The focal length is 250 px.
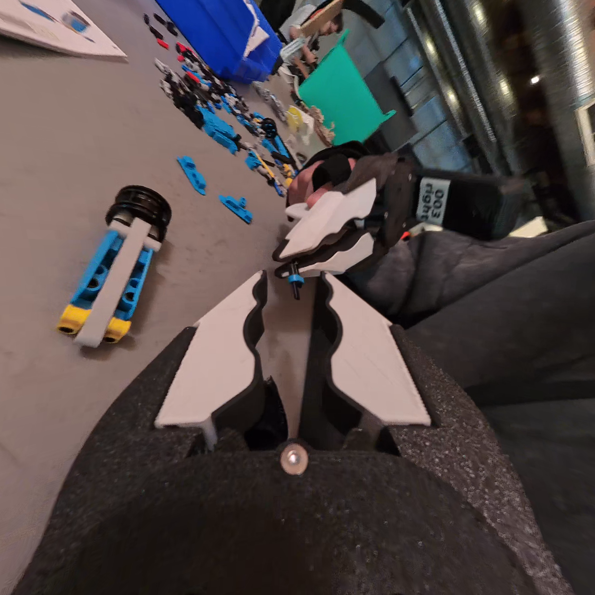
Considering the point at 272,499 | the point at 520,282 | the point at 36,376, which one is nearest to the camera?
the point at 272,499

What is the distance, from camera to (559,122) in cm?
288.3

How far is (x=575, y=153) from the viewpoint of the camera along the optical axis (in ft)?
9.678

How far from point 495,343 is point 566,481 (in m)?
0.124

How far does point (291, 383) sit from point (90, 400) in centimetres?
13.2

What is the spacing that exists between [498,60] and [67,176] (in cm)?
602.0

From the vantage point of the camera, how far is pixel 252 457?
0.170ft

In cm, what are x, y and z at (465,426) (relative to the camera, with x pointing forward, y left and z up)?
(6.2, -4.1, -3.2)

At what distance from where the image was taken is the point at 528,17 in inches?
97.21

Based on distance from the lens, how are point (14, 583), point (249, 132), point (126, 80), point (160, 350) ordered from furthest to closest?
point (249, 132) → point (126, 80) → point (160, 350) → point (14, 583)

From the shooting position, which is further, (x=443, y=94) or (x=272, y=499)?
(x=443, y=94)

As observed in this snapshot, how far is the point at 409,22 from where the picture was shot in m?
4.706

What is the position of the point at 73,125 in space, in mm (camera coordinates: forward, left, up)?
(166, 149, 114)

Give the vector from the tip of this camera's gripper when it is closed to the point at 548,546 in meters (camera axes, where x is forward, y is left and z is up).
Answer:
(0.008, -0.162, -0.175)

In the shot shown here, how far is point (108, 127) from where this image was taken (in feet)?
0.616

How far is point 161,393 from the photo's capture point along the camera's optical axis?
6.9cm

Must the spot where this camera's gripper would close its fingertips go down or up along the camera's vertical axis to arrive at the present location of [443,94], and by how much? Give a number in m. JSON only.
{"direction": "up", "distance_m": 4.022}

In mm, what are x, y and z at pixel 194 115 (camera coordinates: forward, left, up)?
(287, 119, 210)

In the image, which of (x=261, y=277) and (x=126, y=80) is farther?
(x=126, y=80)

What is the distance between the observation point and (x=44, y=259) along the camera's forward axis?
118 millimetres

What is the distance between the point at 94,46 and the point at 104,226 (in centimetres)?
19.7

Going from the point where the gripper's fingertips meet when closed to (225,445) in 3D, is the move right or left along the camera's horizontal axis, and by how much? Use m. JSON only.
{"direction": "left", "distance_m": 0.016}

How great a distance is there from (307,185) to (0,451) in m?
0.249

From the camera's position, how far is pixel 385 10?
4715 millimetres

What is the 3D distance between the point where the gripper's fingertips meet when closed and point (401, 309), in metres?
0.322

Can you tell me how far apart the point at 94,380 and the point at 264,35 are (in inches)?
27.23

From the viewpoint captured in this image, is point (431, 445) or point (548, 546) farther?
point (548, 546)
